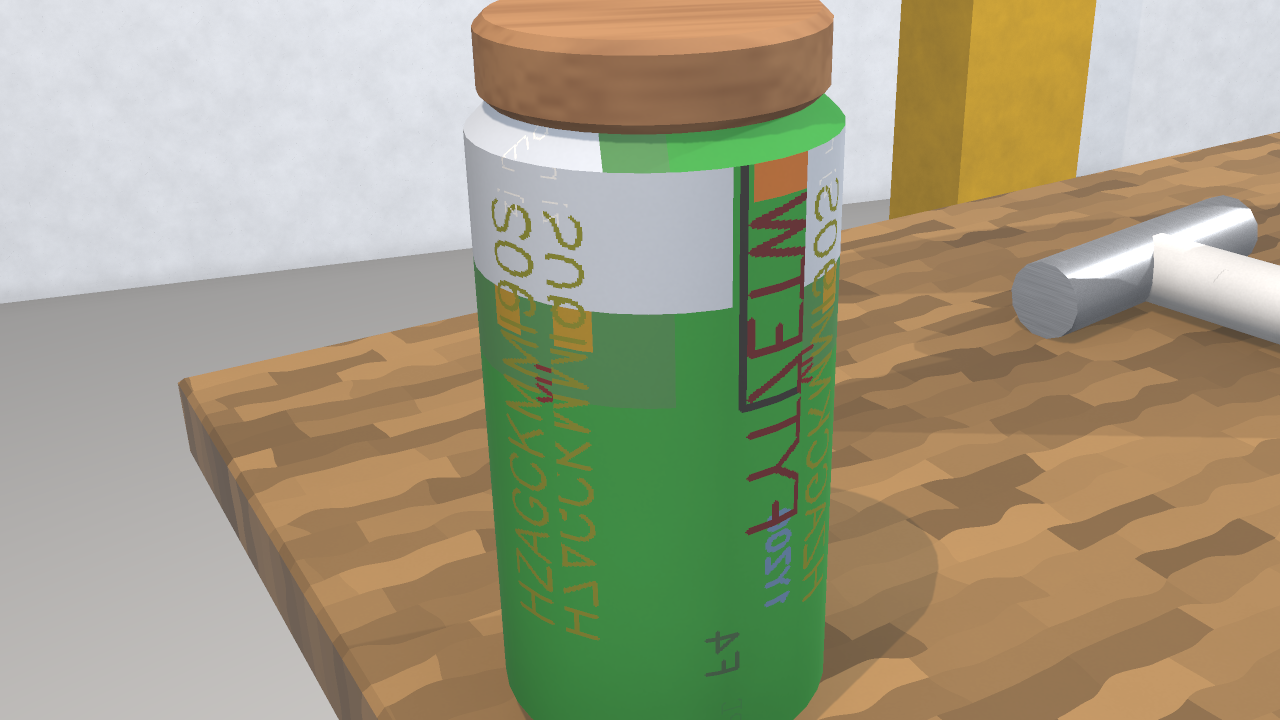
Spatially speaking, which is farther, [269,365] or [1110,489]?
[269,365]

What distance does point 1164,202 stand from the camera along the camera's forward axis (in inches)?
23.04

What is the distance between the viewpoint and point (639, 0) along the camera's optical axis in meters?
0.24

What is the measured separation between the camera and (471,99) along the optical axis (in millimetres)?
2705

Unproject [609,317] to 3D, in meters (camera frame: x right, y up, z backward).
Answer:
(-0.005, 0.007, -0.223)

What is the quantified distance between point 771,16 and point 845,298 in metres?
0.28

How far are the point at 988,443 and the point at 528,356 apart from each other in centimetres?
19.7

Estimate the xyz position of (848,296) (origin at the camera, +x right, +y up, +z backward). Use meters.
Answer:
(0.077, 0.023, -0.494)

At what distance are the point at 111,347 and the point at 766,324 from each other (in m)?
2.37

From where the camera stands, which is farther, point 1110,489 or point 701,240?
point 1110,489

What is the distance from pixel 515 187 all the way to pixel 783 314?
5.1 cm

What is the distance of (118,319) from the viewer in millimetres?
2514

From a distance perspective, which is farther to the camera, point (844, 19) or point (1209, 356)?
point (844, 19)

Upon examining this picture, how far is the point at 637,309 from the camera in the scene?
222 mm

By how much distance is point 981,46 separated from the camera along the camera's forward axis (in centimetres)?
199.5

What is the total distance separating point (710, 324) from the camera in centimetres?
22.4

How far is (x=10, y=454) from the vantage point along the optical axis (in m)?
2.03

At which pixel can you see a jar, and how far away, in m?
(658, 348), 0.224 m
